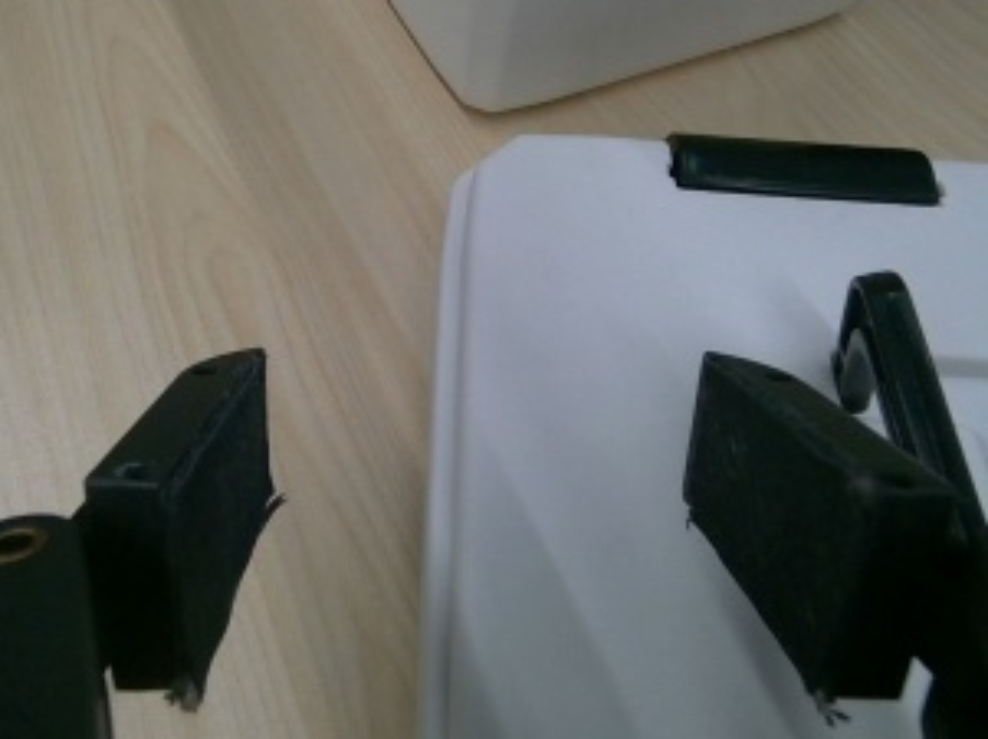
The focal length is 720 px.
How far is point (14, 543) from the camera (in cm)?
6.7
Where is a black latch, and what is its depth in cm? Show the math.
Location: (802, 172)
Opposite edges: (669, 160), (934, 179)
Size in pixels = √((934 − 669)² + (179 − 160)²) = 266 px
Actual size ≈ 6.8 cm
Distance from the camera = focal length × actual size ÷ size in pixels = 720 × 6.8 ÷ 266 = 18.4 cm
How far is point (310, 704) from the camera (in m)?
0.147
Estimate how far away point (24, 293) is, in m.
0.188
